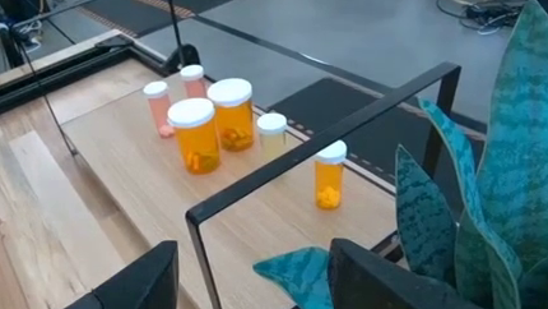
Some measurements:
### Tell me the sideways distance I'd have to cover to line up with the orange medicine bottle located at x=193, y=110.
Left 0.034 m

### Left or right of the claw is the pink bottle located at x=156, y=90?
Left

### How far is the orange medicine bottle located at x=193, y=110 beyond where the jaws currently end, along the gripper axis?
0.298 m

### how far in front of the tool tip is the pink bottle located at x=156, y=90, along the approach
0.363 m

